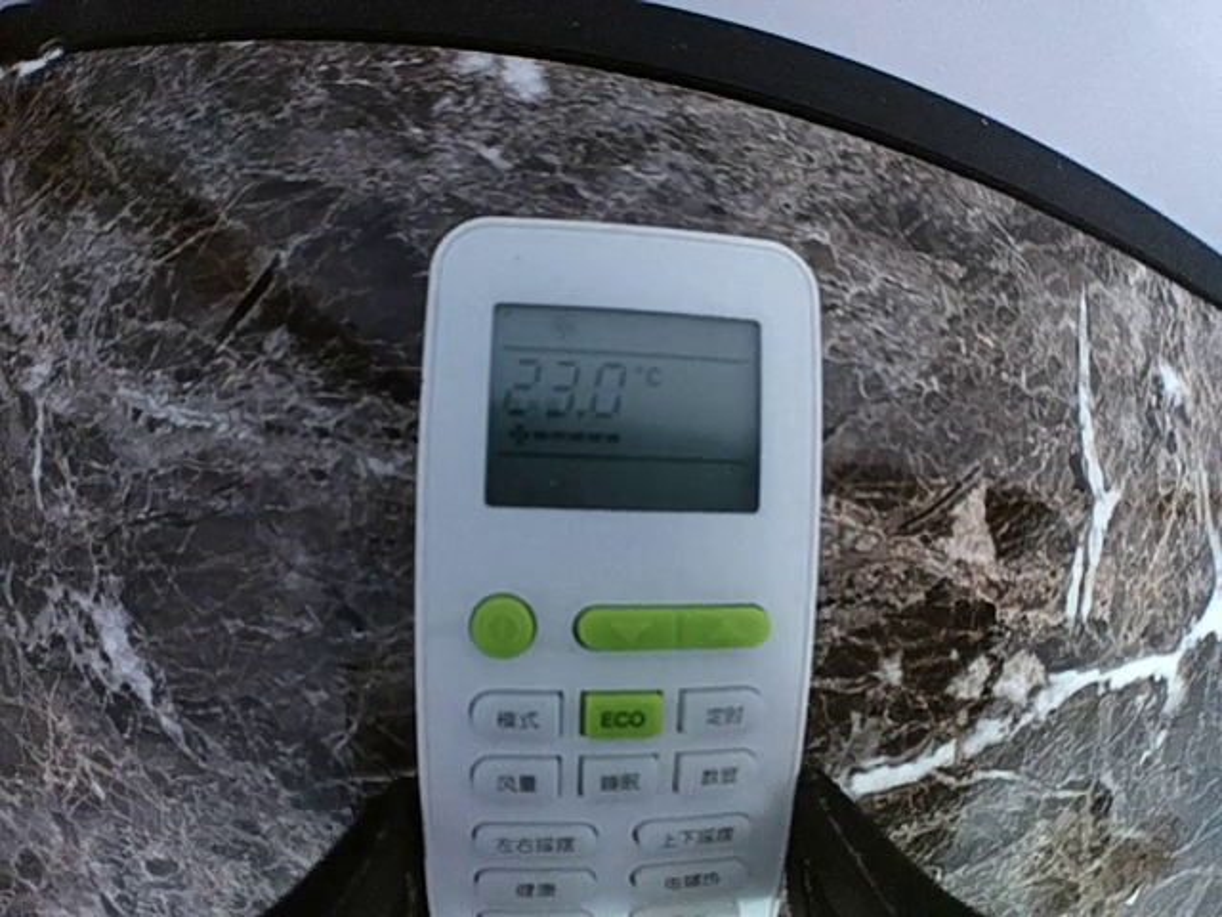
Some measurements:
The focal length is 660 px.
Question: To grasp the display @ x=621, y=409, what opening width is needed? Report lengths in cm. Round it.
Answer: About 4 centimetres

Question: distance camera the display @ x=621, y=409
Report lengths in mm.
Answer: About 84 millimetres

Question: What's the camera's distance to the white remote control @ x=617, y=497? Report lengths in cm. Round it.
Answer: About 8 centimetres

